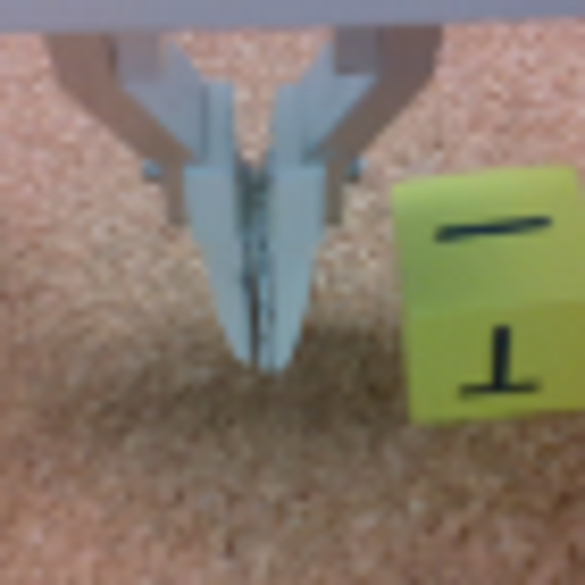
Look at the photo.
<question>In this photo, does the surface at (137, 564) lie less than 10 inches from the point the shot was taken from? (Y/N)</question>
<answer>Y</answer>
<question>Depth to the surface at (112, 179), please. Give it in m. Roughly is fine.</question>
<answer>approximately 0.24 metres</answer>
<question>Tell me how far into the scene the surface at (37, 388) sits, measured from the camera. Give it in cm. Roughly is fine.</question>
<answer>approximately 19 centimetres</answer>
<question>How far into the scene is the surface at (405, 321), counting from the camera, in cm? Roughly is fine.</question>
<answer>approximately 16 centimetres</answer>
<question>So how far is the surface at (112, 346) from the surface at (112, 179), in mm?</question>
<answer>approximately 59 millimetres</answer>
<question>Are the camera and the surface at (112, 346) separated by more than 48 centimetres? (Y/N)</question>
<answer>N</answer>
